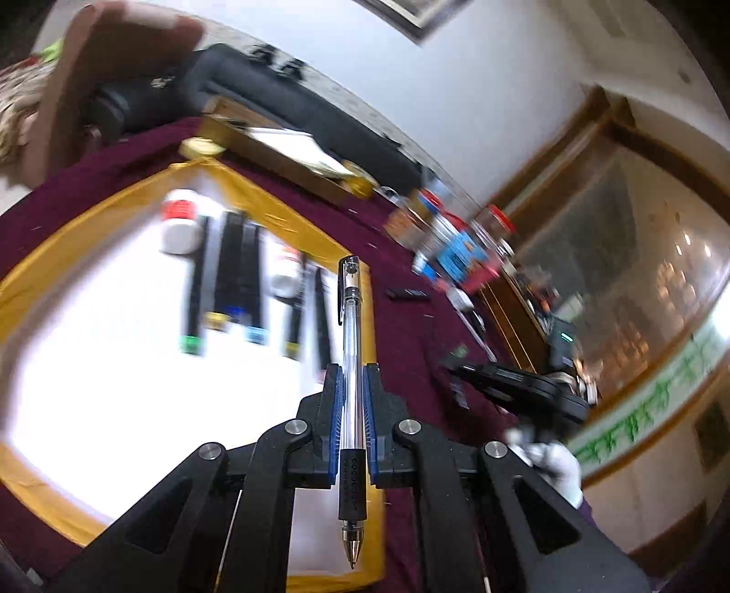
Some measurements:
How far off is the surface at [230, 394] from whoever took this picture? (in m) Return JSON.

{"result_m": 0.16}

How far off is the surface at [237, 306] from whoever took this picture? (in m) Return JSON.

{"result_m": 0.20}

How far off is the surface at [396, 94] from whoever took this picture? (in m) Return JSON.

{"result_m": 1.39}

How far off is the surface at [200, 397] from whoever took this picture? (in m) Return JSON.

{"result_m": 0.14}

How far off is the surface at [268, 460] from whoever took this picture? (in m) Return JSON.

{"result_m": 0.06}

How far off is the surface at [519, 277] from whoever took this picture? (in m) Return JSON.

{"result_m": 1.44}

